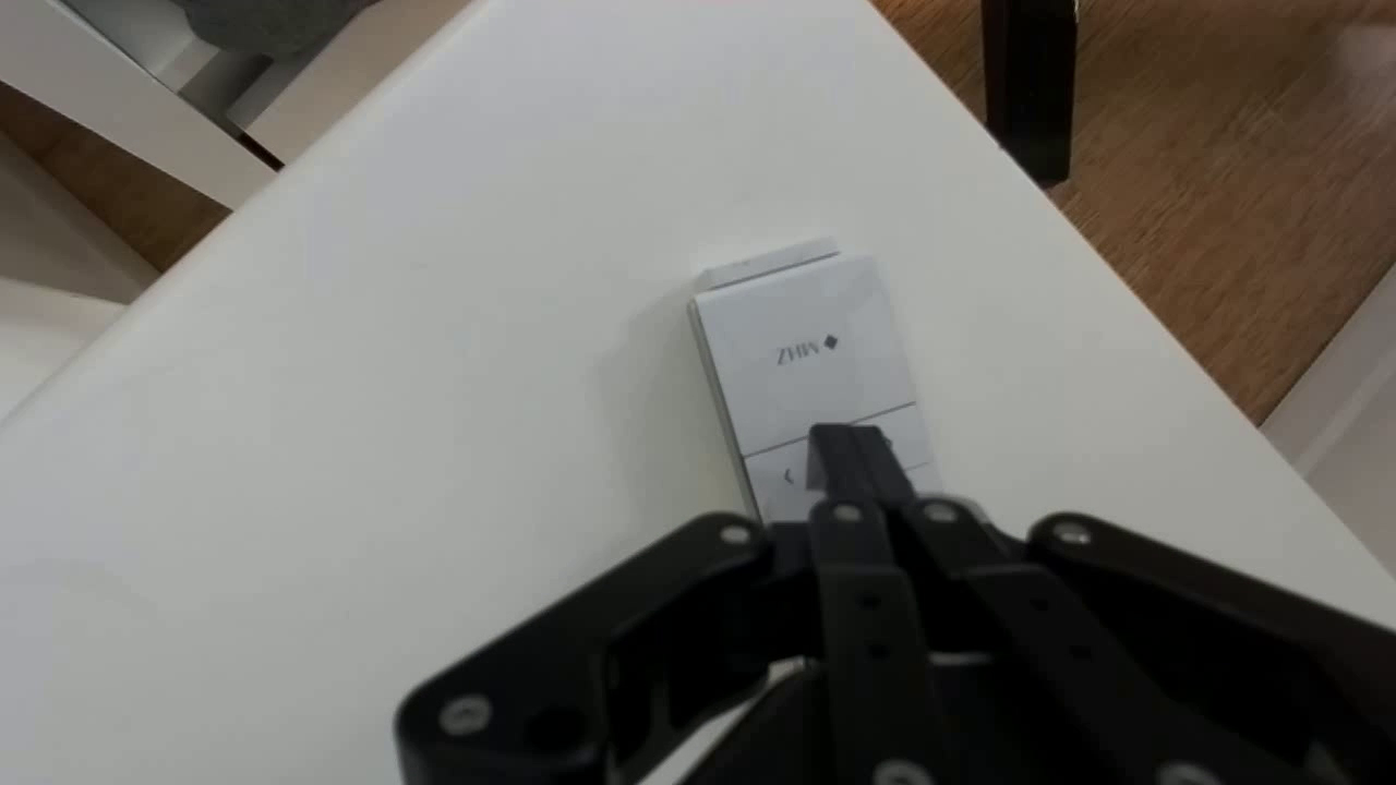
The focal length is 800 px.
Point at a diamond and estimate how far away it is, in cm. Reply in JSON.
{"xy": [830, 343], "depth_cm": 17.6}
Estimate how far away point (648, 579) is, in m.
0.109
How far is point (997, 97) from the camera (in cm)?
74.8
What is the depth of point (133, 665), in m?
0.168
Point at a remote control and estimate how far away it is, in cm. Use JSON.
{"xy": [813, 385], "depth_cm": 17.5}
